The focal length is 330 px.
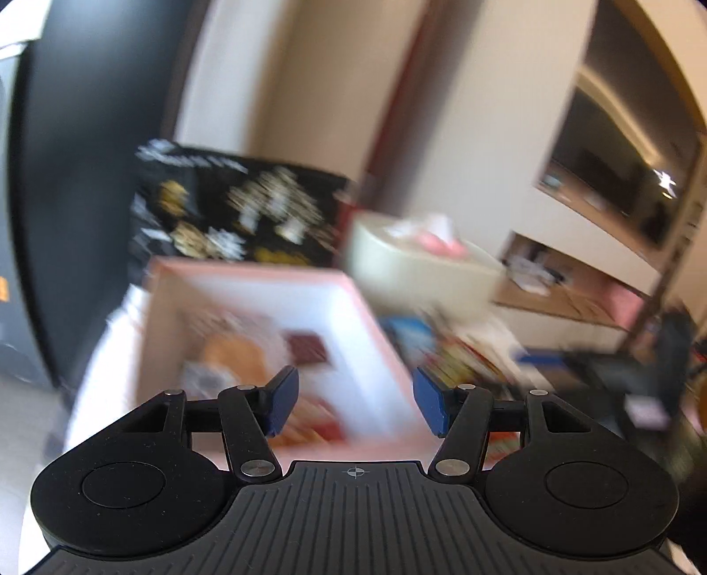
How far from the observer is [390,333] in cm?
34.7

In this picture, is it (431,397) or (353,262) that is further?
(353,262)

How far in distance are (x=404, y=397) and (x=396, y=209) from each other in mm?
901

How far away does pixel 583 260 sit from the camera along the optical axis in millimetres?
1326

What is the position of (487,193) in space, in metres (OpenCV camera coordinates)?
(0.443, -0.329, 1.013)

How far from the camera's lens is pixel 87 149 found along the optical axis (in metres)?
0.345

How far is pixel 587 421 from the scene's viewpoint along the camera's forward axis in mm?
68

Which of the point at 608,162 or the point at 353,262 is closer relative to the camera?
the point at 353,262

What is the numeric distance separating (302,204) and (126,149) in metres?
0.290

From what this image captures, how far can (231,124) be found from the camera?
34.5 cm

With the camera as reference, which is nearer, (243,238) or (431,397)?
(431,397)

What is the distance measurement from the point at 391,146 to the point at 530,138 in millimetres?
510

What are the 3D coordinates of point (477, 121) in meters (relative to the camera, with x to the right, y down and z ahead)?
(0.378, -0.521, 0.871)

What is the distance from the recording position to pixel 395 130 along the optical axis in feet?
3.637

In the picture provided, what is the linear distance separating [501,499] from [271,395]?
0.076m

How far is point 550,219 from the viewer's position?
113.6 cm

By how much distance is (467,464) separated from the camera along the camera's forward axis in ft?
0.200

